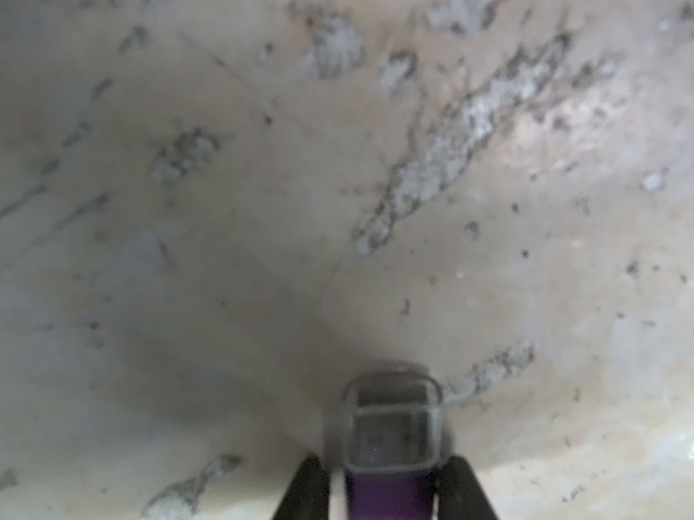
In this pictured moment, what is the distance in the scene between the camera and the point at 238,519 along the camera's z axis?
0.356ft

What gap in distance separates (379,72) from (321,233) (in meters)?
0.024

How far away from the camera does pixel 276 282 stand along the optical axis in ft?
0.253

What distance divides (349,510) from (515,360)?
3.9 cm

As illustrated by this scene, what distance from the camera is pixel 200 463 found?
0.324 ft

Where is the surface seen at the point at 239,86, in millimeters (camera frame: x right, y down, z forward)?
(-13, -21, 61)

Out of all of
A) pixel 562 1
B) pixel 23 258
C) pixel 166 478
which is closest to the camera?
pixel 562 1

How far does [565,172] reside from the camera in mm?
67

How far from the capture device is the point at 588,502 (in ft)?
0.358

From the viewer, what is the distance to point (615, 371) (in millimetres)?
88

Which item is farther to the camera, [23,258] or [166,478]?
[166,478]

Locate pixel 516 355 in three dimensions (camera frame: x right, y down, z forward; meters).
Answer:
(0.030, 0.015, 0.085)

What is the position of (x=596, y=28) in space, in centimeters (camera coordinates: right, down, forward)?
(3.2, -2.7, 5.6)

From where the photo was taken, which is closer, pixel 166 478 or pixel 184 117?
pixel 184 117

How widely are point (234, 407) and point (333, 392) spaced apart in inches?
0.68

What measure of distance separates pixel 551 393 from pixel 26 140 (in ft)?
0.296

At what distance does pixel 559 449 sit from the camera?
0.325 feet

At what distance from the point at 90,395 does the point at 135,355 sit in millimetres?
12

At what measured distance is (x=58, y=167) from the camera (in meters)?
0.068

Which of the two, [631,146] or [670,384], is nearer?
[631,146]

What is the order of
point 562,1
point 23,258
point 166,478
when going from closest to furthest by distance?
1. point 562,1
2. point 23,258
3. point 166,478

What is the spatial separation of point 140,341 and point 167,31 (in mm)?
46

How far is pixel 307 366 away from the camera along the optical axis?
86 millimetres
